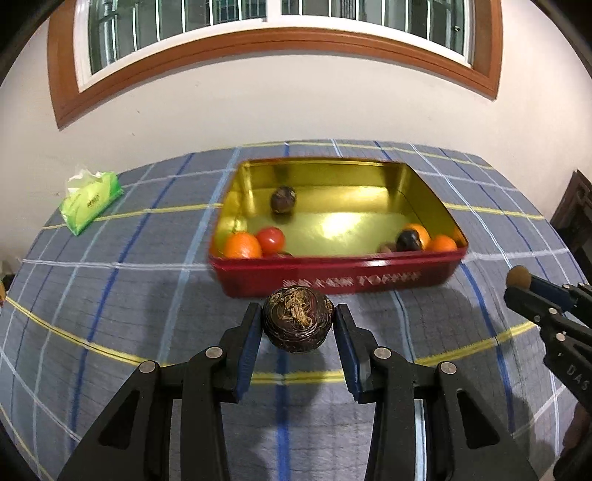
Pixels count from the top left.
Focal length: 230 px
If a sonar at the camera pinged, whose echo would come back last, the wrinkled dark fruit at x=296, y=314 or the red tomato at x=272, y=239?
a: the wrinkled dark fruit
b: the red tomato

b

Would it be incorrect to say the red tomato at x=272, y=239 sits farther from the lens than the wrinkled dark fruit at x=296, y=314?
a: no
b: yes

a

